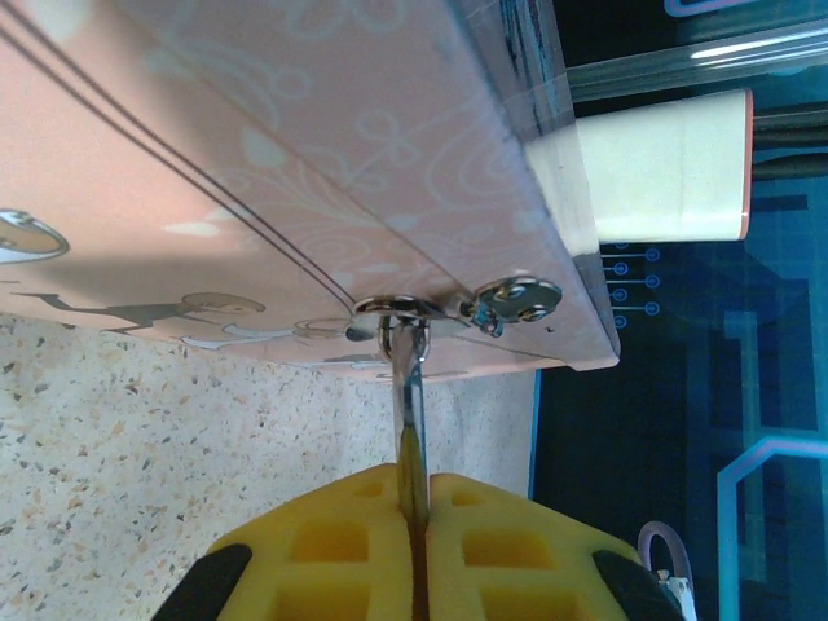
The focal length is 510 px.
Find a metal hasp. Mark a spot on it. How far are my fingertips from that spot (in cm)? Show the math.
Where the fingertips would meet: at (420, 494), depth ≈ 9.3 cm
Metal hasp: at (519, 298), depth ≈ 7.3 cm
Ahead = object depth - fingertip depth = 7.3 - 9.3 = -2.0 cm
Right of the fingertips ≈ 1.4 cm
Down from the fingertips ≈ -3.6 cm
Distance = sqrt(ahead^2 + right^2 + down^2) = sqrt((-2.0)^2 + 1.4^2 + (-3.6)^2) = 4.3 cm
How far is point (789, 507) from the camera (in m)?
0.534
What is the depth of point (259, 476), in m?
0.180
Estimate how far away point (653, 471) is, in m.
0.595
